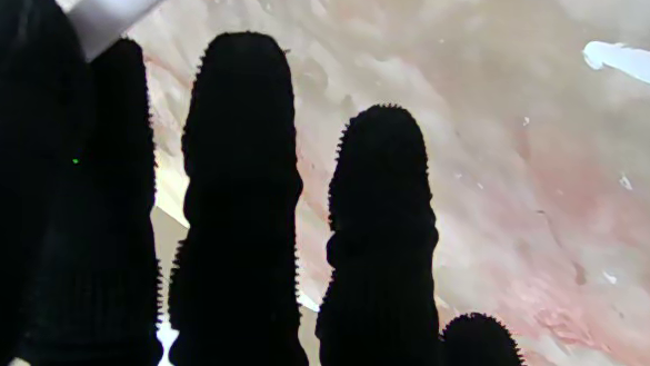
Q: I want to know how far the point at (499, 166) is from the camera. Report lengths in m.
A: About 0.262m from the camera.
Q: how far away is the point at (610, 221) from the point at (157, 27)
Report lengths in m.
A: Estimated: 0.335m.
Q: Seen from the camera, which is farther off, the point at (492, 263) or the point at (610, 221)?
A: The point at (492, 263).
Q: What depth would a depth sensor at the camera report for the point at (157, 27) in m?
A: It's 0.448m away.
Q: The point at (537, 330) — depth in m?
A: Its depth is about 0.310m.
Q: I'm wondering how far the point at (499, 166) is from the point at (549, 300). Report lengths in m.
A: Roughly 0.071m in a straight line.
